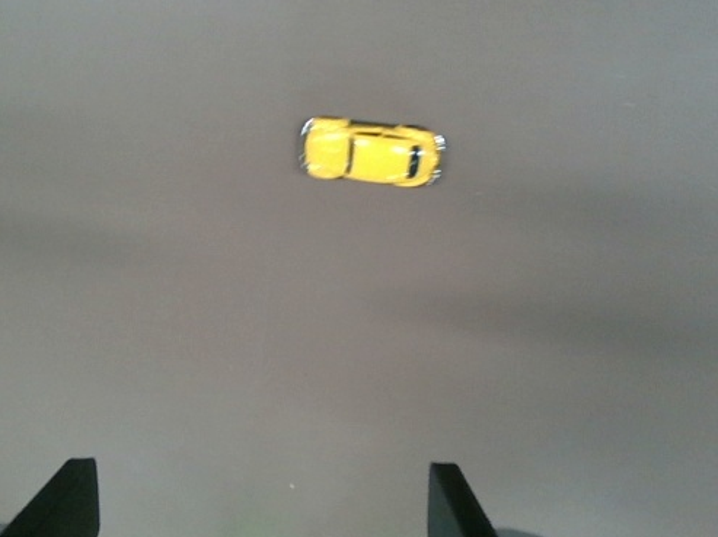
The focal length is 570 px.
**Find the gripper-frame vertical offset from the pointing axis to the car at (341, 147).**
up: 12.1 centimeters

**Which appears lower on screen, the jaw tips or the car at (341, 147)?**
the jaw tips

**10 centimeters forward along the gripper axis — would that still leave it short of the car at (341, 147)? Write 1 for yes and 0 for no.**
1

